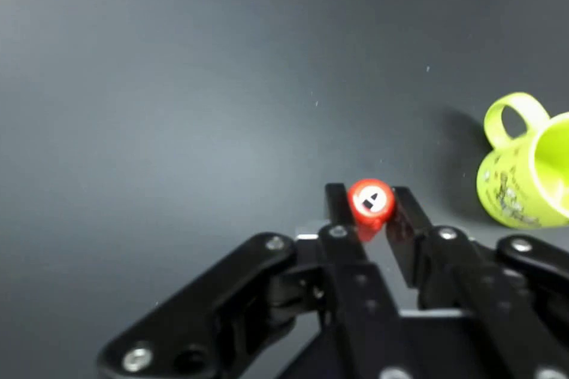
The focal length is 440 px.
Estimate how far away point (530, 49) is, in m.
0.458
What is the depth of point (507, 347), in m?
0.076
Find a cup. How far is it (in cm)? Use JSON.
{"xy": [561, 173], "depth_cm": 40.2}
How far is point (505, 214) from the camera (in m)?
0.387
